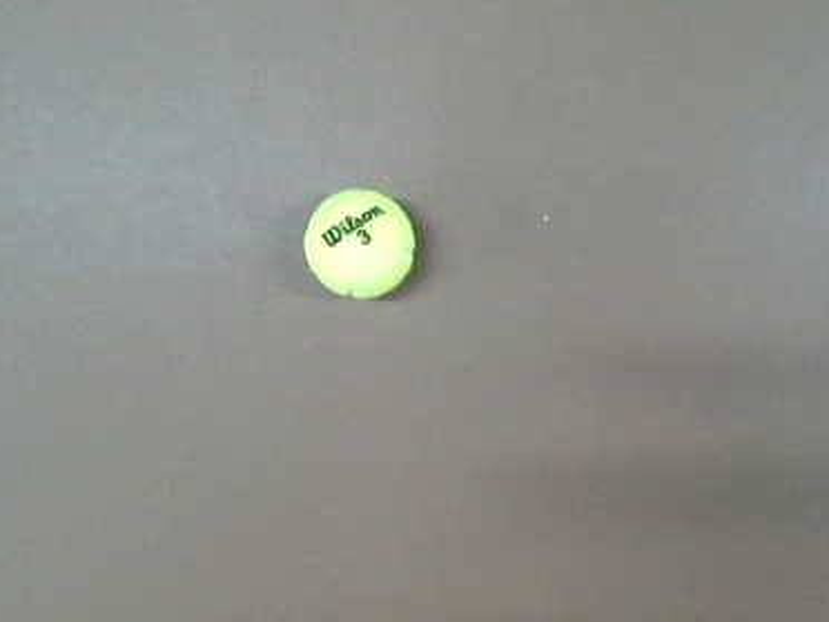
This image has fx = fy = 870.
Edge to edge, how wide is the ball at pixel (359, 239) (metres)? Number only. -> 0.067
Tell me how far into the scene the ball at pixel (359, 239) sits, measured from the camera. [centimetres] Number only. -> 52.7
